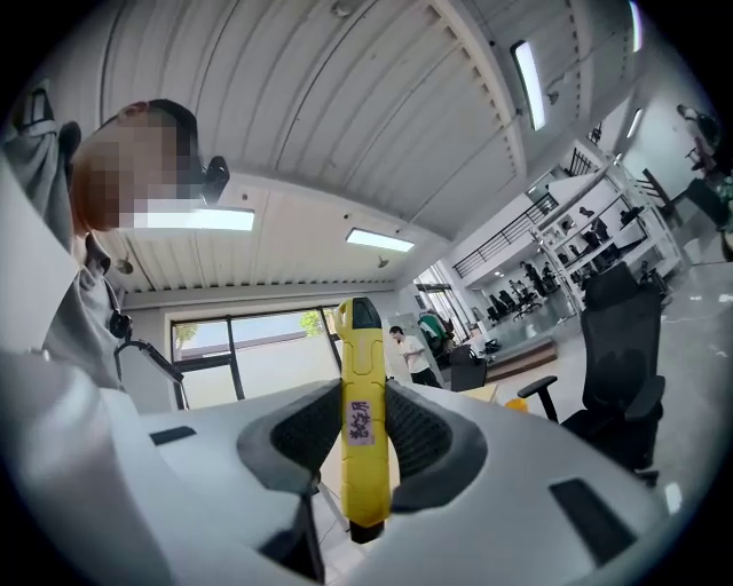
(1) So how far away from us is the point at (x=385, y=298) in this picture in m? A rough figure will do.
Solution: 4.4
(2) So how far away from us is the yellow utility knife at (x=362, y=418) in this picture in m? A rough figure will do.
Solution: 0.1
(3) So how far away from us is the point at (x=307, y=187) in this picture in m? A rough figure will do.
Solution: 1.4
(4) So how far away from us is the point at (x=280, y=340) in this picture in m? A rough figure will do.
Solution: 2.8
(5) So how far away from us is the point at (x=318, y=329) in this picture in m? A rough figure will do.
Solution: 3.4
(6) So how far away from us is the point at (x=332, y=206) in this picture in m? A rough figure will do.
Solution: 1.9
(7) Depth of the point at (x=328, y=370) from the viewer in m? A rough figure will do.
Solution: 3.0
(8) Straight-line distance, the yellow utility knife at (x=362, y=418) to the point at (x=307, y=187) in m? A rough figure will do.
Solution: 1.7
